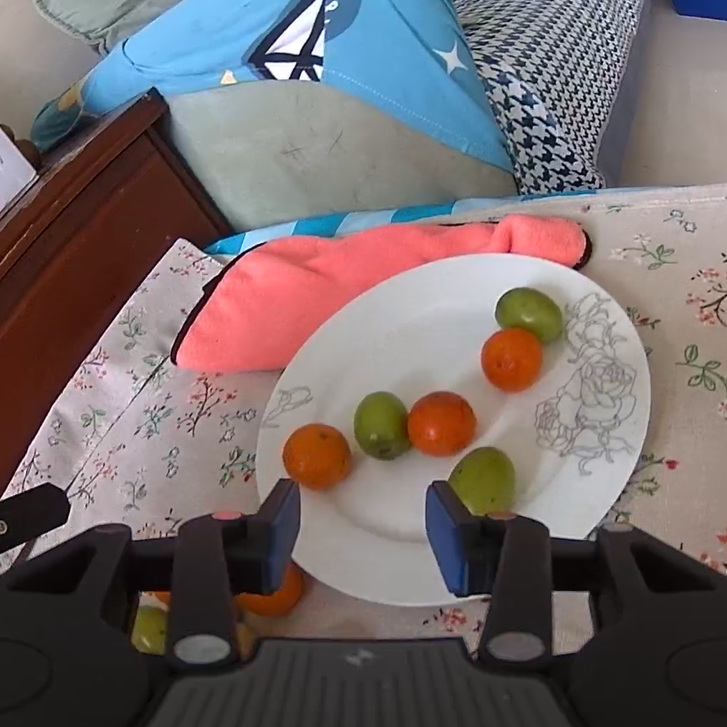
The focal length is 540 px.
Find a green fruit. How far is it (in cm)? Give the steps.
Location: (522, 307)
Edge pixels: (498, 300), (562, 326)
Size in the image = sqrt((562 - 498)^2 + (326 - 300)^2) = 69 px
Real size: about 3.4 cm
Distance from the camera = focal length * real size / size in the image = 540 * 3.4 / 69 = 26.6 cm
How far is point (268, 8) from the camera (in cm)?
32.6
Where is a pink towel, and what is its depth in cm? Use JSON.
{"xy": [251, 320], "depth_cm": 36.8}
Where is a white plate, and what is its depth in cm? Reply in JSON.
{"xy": [410, 336], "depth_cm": 30.6}
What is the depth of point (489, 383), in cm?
26.2
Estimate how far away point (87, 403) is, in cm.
41.8
